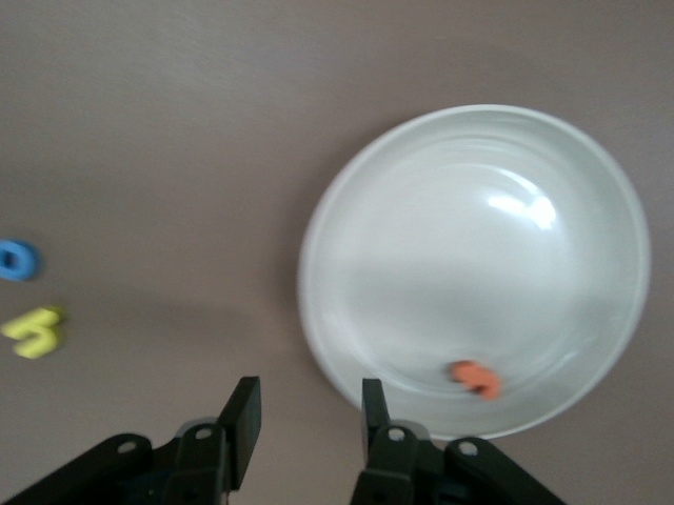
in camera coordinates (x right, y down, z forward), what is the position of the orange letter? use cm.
(8.7, 8.0, 26.0)

